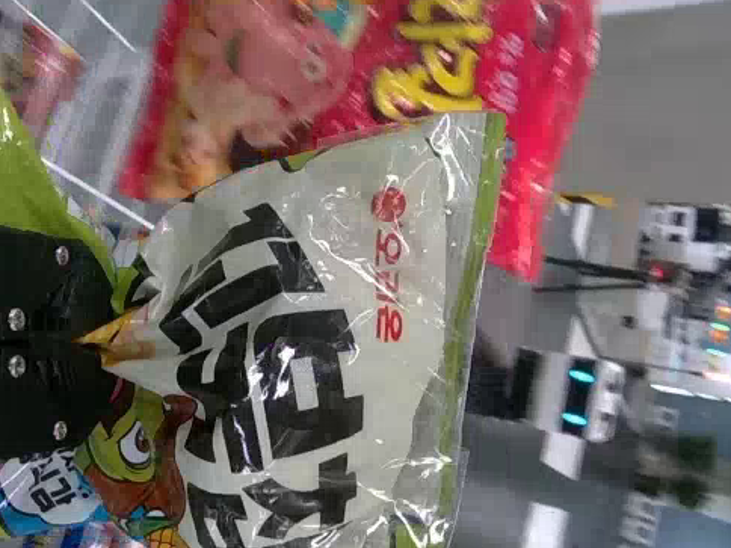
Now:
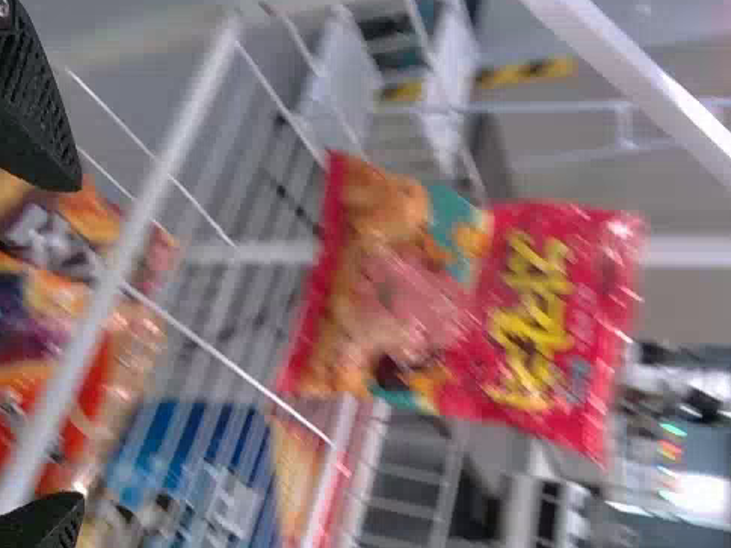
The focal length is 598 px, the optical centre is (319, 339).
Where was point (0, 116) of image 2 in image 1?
out of view
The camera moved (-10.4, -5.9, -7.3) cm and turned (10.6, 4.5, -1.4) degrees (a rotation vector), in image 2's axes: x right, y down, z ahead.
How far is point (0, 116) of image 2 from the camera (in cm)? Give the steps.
Match in image 1: out of view, so can't triangulate
Depth by eye ≈ 13.3 cm
